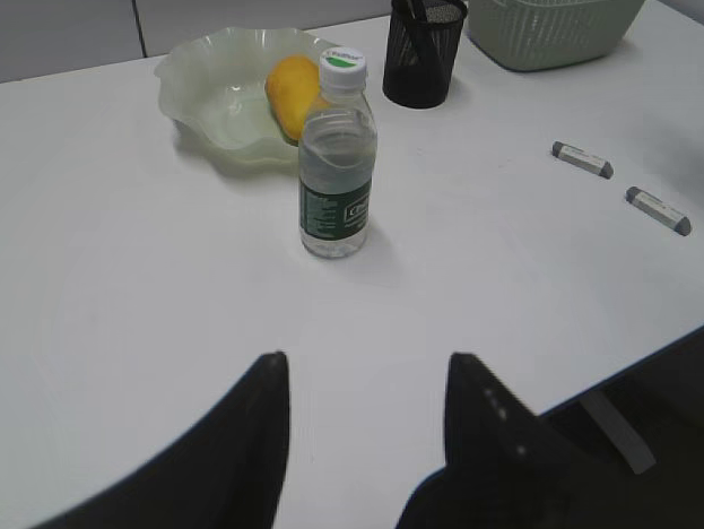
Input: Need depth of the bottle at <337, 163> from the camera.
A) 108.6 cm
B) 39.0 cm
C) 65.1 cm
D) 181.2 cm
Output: B
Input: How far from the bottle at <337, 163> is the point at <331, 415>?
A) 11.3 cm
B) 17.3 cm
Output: B
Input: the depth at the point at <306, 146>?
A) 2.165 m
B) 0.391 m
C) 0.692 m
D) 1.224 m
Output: B
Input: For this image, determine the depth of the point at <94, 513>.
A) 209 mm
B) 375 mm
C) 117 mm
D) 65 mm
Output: D
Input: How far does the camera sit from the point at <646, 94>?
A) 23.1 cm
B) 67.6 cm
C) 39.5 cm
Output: B
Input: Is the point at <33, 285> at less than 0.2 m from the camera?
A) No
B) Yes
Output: A
